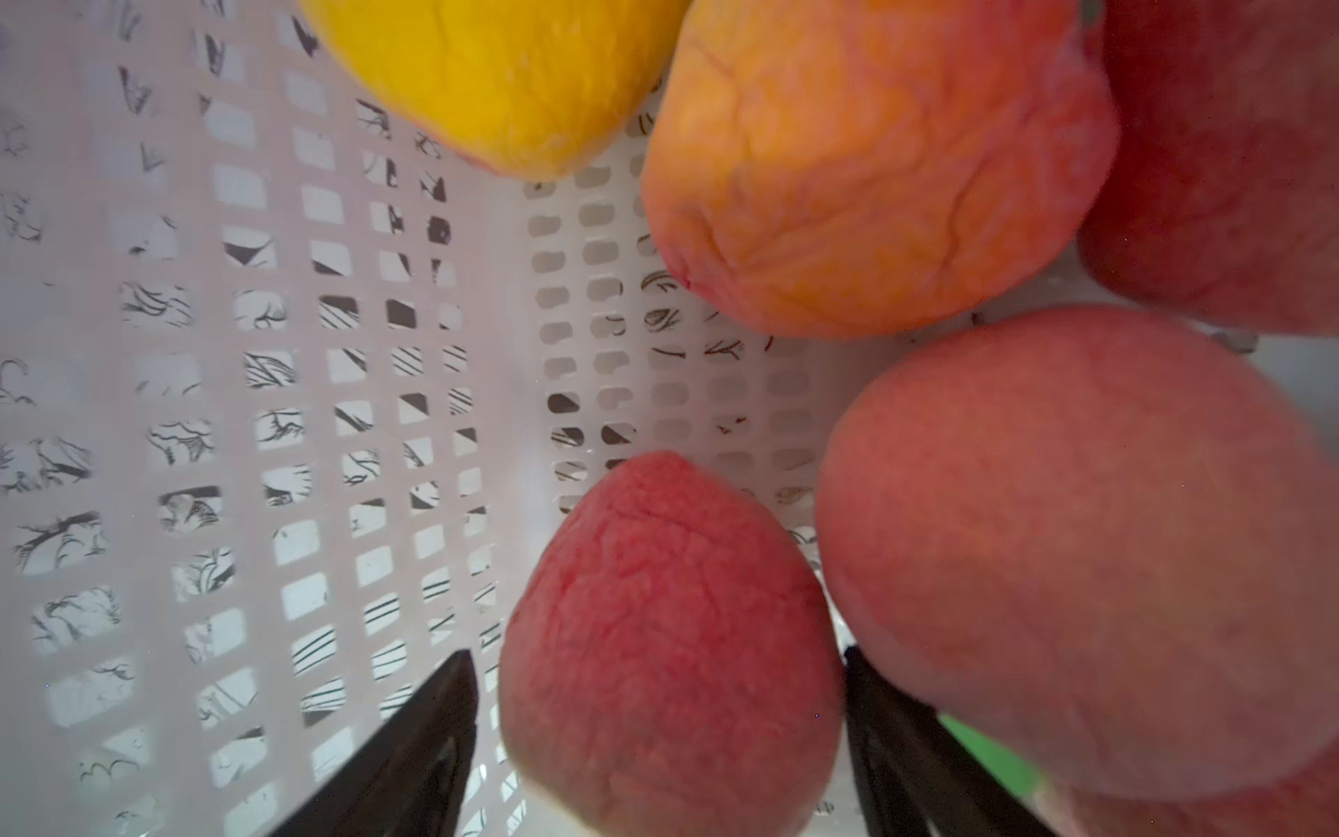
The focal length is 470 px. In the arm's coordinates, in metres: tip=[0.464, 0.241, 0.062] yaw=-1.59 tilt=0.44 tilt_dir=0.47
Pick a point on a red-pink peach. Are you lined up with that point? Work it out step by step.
Red-pink peach: pixel (667, 637)
Where the gripper would land: (661, 679)
Gap right in the picture ≈ 0.006 m
Gap up in the picture ≈ 0.019 m
Picture right, in the arm's axes = (cos(yaw), sin(yaw)) = (cos(-1.59), sin(-1.59)) = (-0.019, -1.000)
Picture up, in the arm's axes = (-sin(yaw), cos(yaw)) = (1.000, -0.019)
Move = gap right × picture right + gap up × picture up = 0.006 × (-0.019, -1.000) + 0.019 × (1.000, -0.019) = (0.019, -0.006) m
Goal = tip + move = (0.464, 0.241) + (0.019, -0.006) = (0.483, 0.235) m
Length of the move = √(0.019² + (-0.006)²) = 0.01992 m
Lined up (within 0.02 m)? 0.01992 < 0.02, so yes
